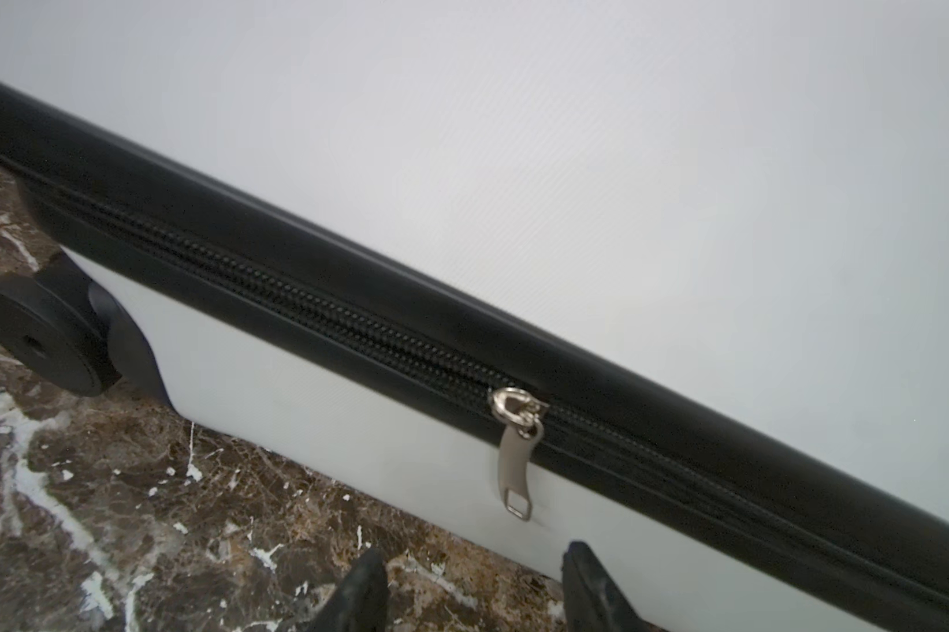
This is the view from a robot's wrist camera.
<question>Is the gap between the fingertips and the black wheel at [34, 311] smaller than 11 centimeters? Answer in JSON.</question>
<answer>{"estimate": false}</answer>
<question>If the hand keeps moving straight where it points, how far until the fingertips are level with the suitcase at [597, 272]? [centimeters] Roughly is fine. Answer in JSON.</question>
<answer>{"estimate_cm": 2}</answer>
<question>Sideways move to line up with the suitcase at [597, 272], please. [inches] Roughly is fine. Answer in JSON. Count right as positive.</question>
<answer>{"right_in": 1}</answer>
